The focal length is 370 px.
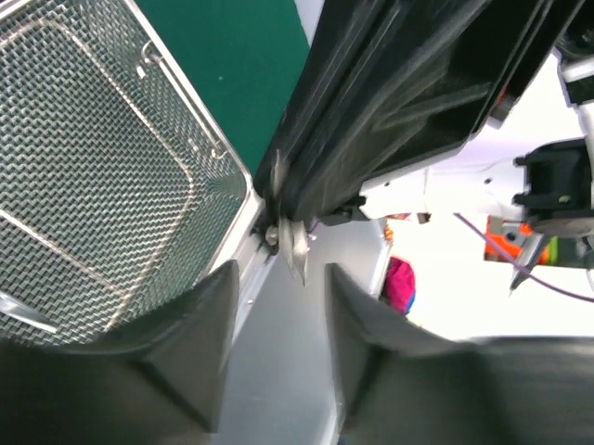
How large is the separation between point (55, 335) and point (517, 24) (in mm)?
365

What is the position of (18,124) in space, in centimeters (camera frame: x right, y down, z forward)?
(-21.2, -7.8, 27.5)

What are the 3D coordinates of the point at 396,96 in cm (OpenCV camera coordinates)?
(2.9, -3.7, 10.3)

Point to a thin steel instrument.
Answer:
[295, 252]

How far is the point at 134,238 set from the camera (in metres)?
0.365

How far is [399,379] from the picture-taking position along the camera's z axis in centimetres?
5.6

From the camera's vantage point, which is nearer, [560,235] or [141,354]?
[141,354]

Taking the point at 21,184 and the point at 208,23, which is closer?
the point at 21,184

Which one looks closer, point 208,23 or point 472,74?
point 472,74

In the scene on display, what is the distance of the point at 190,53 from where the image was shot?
1.372 ft

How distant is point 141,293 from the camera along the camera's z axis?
37.5 centimetres

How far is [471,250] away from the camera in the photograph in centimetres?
243.8

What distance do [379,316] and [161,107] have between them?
34.1 centimetres

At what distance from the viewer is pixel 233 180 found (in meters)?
0.414

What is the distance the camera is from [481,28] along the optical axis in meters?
0.111

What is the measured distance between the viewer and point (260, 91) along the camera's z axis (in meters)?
0.533

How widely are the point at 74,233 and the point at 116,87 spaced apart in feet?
0.463

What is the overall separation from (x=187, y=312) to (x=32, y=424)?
1.92 inches
